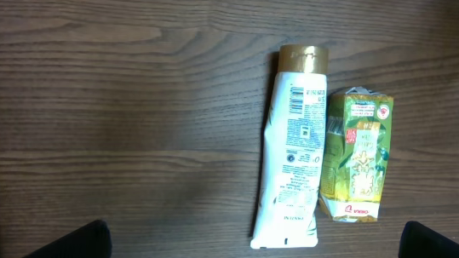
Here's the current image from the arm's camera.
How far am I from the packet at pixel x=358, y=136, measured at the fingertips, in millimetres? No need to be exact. 197 millimeters
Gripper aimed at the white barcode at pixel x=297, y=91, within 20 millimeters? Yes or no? No
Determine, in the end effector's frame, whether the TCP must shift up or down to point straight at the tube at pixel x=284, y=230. Down
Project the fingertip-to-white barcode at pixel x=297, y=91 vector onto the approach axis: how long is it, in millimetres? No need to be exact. 180 millimeters
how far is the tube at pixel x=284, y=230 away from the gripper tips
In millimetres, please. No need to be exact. 204 millimeters
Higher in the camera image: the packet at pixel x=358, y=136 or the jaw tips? The packet at pixel x=358, y=136
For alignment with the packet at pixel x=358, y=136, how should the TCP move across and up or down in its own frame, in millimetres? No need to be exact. Right by 102 millimeters and down by 40 millimeters
